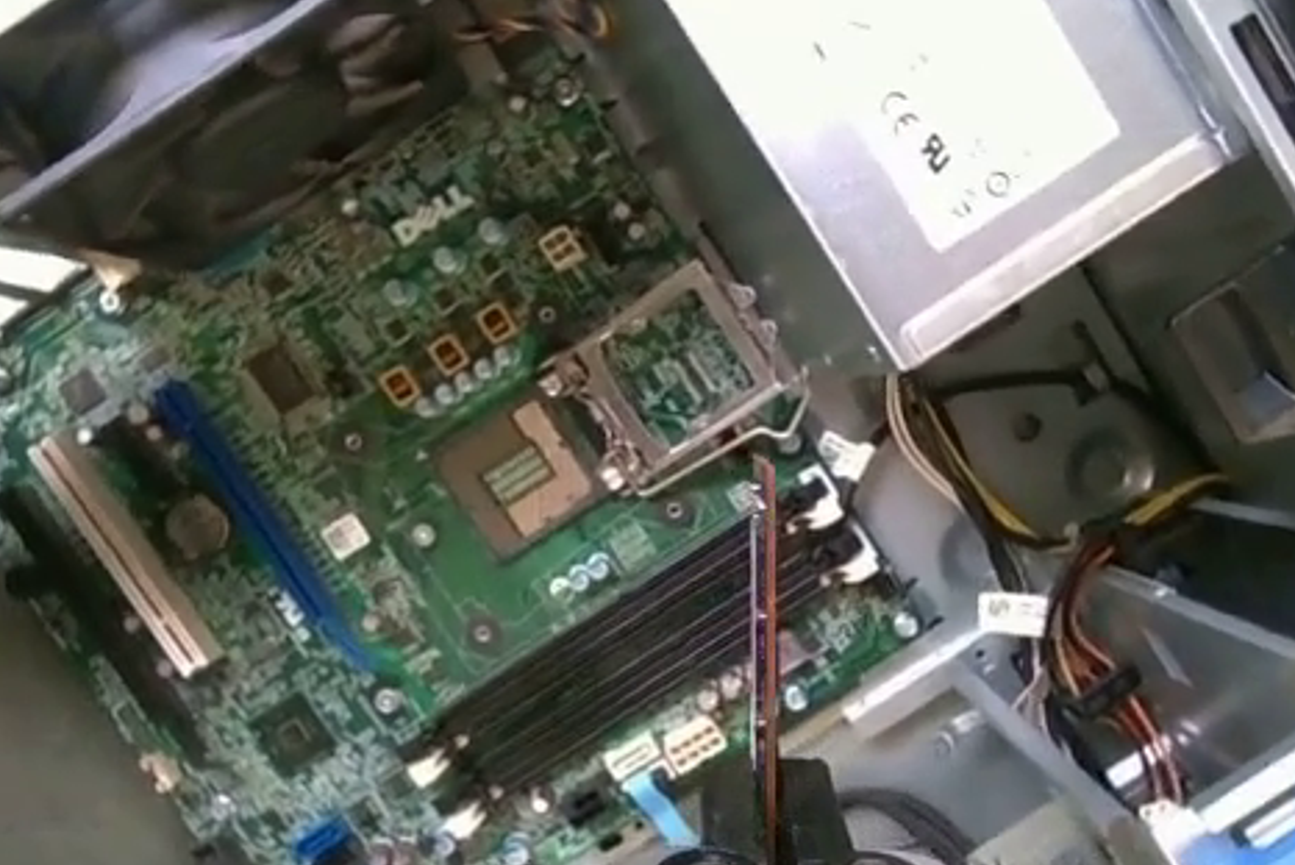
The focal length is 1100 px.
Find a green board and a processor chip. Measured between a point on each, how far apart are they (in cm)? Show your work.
Green board: pixel (362, 354), depth: about 35.4 cm
Processor chip: pixel (515, 474), depth: about 35.8 cm
Offset across the image: about 6.2 cm
Depth offset = 35.8 - 35.4 = 0.4 cm
Total distance = sqrt(offset across the image^2 + depth offset^2) = sqrt(6.2^2 + 0.4^2) = 6.2 cm
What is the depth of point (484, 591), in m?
0.36
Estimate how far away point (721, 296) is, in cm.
33.0
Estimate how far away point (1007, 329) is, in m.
0.37
